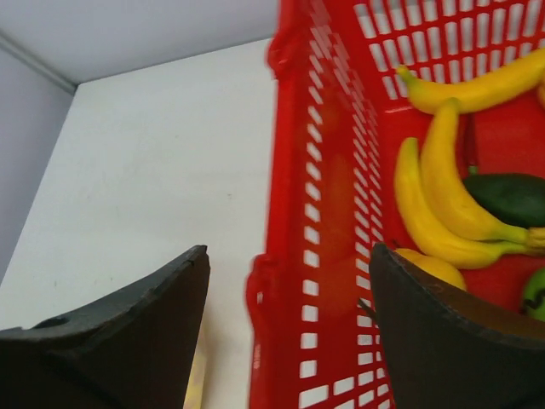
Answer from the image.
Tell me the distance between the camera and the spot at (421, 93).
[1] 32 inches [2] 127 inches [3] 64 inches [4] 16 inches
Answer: 4
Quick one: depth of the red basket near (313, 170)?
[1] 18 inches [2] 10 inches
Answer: 2
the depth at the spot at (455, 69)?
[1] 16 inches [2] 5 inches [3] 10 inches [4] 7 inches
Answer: 1
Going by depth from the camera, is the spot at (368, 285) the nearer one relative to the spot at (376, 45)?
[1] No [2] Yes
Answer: 2
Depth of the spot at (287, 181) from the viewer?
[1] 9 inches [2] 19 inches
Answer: 1
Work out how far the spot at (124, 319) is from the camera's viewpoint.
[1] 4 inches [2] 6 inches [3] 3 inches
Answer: 3
